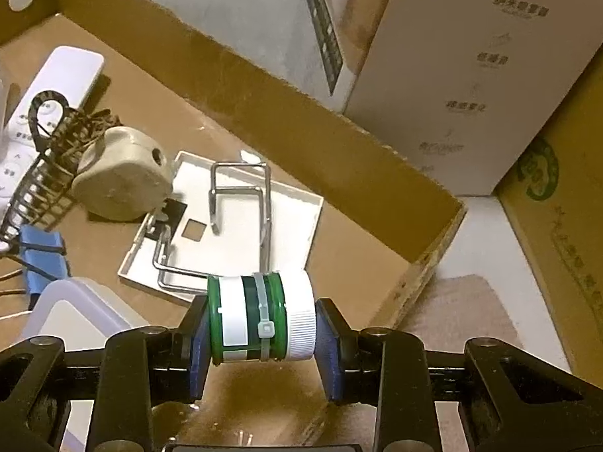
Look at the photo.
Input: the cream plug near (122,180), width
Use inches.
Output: It measures about 1.8 in.
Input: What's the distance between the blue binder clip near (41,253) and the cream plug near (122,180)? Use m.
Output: Looks like 0.056 m.
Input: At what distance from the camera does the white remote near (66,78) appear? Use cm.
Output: The depth is 28.7 cm.
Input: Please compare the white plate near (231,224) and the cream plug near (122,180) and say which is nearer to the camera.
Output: The nearer one is the cream plug.
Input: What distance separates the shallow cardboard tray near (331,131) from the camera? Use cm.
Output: Its depth is about 25.1 cm.
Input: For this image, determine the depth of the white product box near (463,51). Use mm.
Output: About 211 mm from the camera.
